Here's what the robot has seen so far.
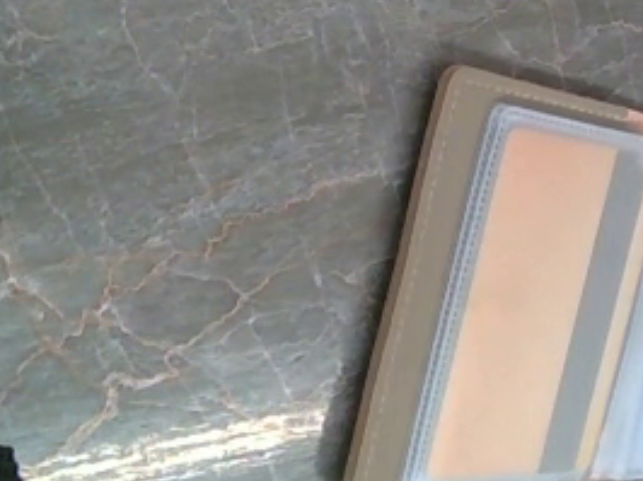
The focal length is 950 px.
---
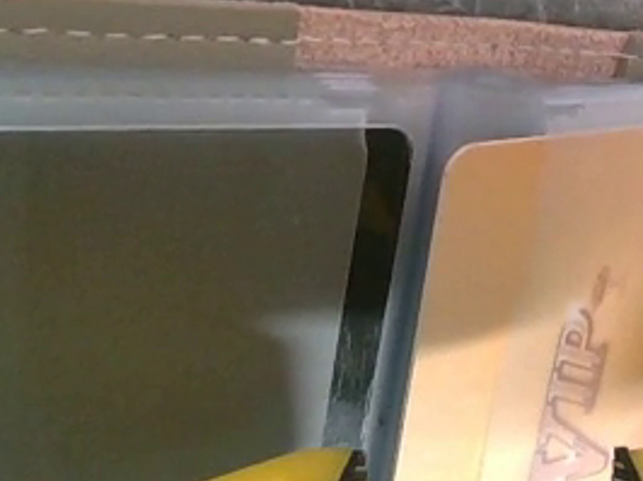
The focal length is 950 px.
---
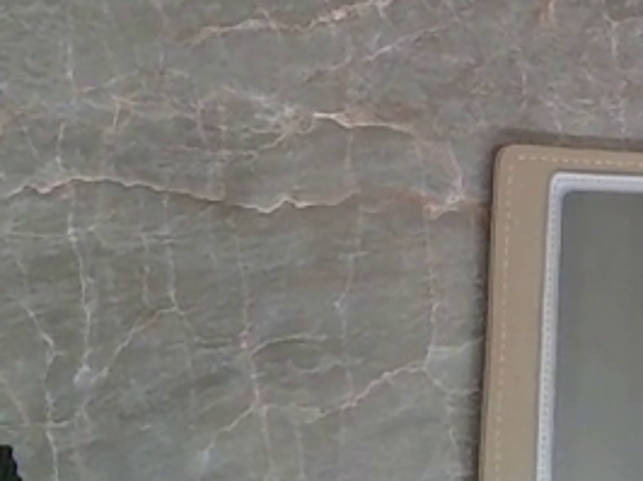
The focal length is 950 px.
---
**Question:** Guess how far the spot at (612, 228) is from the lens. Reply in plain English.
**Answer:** In this image, the depth of the spot at (612, 228) is roughly 241 mm.

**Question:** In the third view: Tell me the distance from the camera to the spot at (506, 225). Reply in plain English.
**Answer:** The spot at (506, 225) appears at a camera distance of 237 mm.

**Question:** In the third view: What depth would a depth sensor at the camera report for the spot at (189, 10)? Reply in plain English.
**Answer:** The spot at (189, 10) lies at roughly 225 mm from the camera.

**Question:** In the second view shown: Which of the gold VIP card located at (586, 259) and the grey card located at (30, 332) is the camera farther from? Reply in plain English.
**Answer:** In terms of distance to the camera, between the gold VIP card located at (586, 259) and the grey card located at (30, 332) the larger belongs to the gold VIP card.

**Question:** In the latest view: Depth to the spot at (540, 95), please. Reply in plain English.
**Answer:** The spot at (540, 95) sits 237 mm from the camera.

